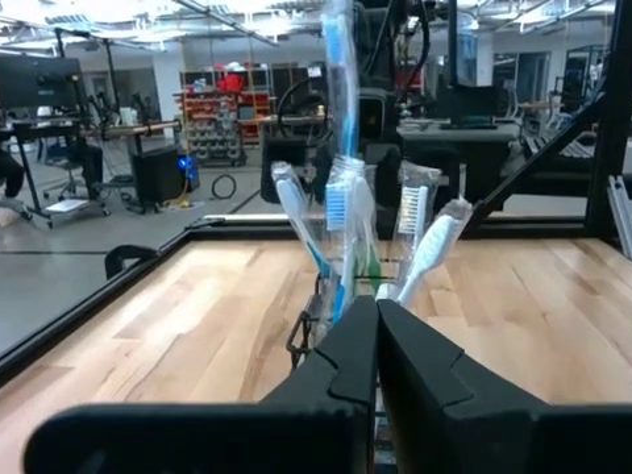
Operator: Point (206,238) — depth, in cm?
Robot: 80.1 cm
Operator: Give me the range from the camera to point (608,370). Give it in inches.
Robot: 15.1 in
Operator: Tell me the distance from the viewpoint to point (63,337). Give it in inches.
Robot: 19.7 in
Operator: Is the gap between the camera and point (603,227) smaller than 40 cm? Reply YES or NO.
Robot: NO
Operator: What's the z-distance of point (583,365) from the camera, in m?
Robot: 0.393 m
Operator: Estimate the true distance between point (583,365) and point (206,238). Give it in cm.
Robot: 62.6 cm
